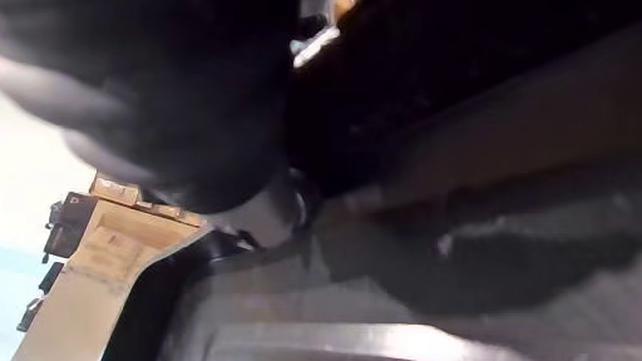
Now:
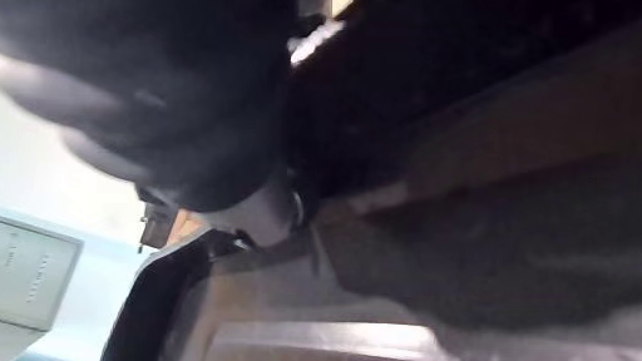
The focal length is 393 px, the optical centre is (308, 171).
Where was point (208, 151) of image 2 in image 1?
on the gripper
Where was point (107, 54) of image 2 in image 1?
on the gripper
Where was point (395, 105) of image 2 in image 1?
on the gripper
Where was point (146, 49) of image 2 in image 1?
on the gripper
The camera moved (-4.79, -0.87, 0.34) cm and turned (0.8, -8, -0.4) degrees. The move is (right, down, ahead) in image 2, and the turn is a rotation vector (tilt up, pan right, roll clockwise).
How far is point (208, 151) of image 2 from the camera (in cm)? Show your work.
Same point in image 1: it moves with the camera, so can't triangulate
Depth ≈ 7.3 cm
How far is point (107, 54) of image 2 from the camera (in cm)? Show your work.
Same point in image 1: it moves with the camera, so can't triangulate
Depth ≈ 5.2 cm
